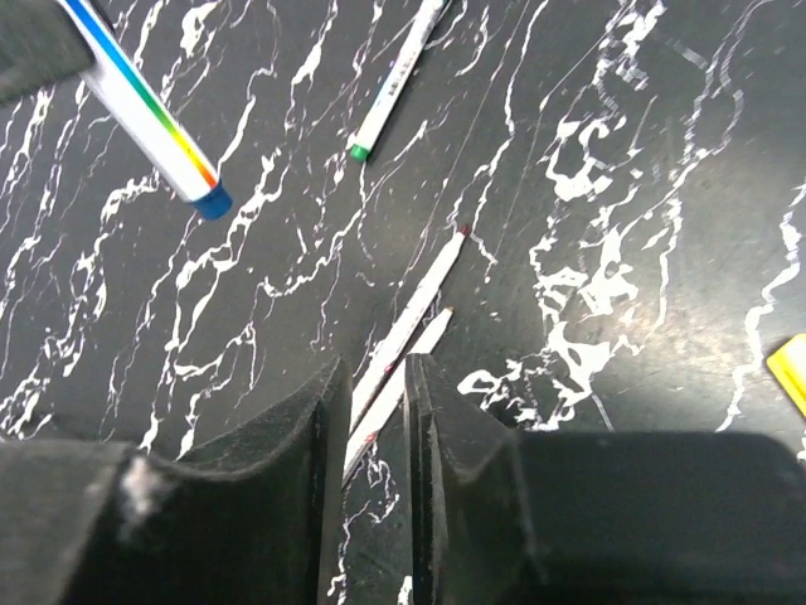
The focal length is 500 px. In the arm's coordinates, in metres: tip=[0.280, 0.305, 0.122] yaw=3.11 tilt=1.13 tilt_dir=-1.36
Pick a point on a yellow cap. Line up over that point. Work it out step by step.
Yellow cap: pixel (787, 362)
Going straight down, the gripper lands at: (480, 378)
Offset right in the picture ≈ 0.123 m
Offset up in the picture ≈ 0.003 m
Picture right, in the arm's axes = (cos(yaw), sin(yaw)) = (cos(3.11), sin(3.11)) = (-1.000, 0.032)
Picture up, in the arm's axes = (-sin(yaw), cos(yaw)) = (-0.032, -1.000)
Move = offset right × picture right + offset up × picture up = 0.123 × (-1.000, 0.032) + 0.003 × (-0.032, -1.000) = (-0.123, 0.001) m
Target = tip + move = (0.280, 0.305) + (-0.123, 0.001) = (0.157, 0.306) m
Length of the move = √((-0.123)² + 0.001²) = 0.123 m
Lined up already (within 0.02 m)? 0.123 ≥ 0.02, so no
